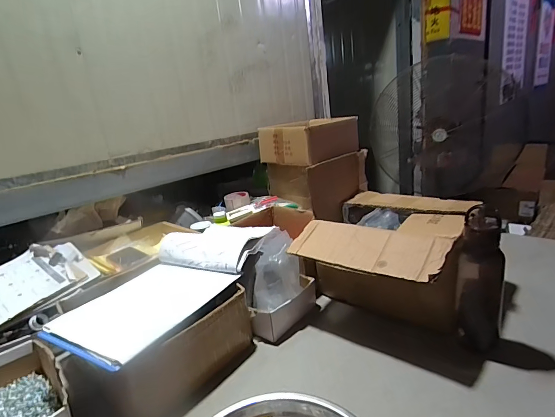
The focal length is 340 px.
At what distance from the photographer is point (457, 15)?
1.88m

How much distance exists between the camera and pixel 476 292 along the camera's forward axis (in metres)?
0.56

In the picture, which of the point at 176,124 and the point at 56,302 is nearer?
the point at 56,302

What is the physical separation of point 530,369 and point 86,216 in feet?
3.44

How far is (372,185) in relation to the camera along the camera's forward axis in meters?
2.35

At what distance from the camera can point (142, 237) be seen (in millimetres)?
1003

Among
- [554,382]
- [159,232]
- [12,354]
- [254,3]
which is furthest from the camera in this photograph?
[254,3]

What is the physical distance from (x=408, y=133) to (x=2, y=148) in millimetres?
2032

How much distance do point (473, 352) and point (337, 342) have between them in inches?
8.91

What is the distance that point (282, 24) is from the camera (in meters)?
1.29

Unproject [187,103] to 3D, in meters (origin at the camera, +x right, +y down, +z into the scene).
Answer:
(-0.287, -0.335, 1.072)

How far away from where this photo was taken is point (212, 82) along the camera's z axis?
3.678 ft

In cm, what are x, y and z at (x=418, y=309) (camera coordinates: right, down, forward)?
(27.0, 19.3, 65.9)

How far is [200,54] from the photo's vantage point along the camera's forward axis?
3.549 feet

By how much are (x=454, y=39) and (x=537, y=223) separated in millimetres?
1237

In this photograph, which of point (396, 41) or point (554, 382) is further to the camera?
point (396, 41)

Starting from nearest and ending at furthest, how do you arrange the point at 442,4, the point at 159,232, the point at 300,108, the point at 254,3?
the point at 159,232 → the point at 254,3 → the point at 300,108 → the point at 442,4

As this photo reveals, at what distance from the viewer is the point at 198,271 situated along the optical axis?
70.6 cm

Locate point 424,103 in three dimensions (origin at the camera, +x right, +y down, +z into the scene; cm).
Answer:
(87.5, -62.4, 204.9)

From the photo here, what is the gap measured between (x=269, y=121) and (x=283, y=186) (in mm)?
271

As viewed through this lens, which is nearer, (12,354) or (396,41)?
(12,354)

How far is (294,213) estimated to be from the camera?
1.03 m

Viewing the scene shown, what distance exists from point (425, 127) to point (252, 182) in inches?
45.00
